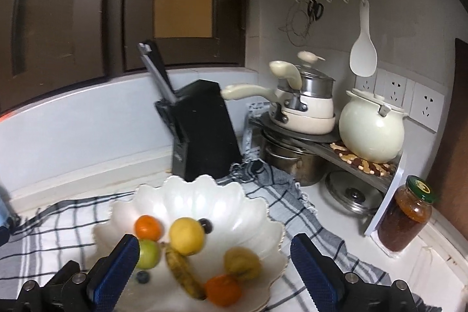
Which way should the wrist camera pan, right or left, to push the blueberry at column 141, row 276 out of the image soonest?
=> right
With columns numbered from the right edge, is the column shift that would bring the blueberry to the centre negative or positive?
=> negative
